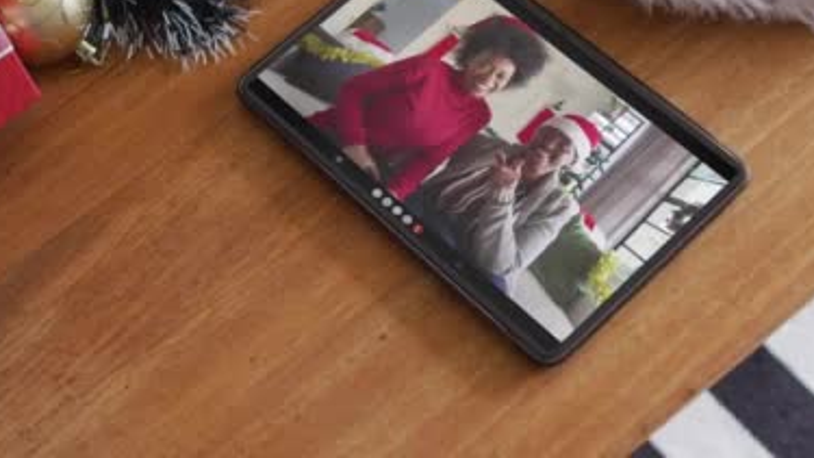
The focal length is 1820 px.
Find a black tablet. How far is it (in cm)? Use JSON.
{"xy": [495, 144], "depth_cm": 102.3}
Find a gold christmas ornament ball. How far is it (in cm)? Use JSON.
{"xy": [42, 5], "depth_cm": 102.4}
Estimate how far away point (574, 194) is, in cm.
101.0
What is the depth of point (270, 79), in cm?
104.9
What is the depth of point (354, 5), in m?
1.064
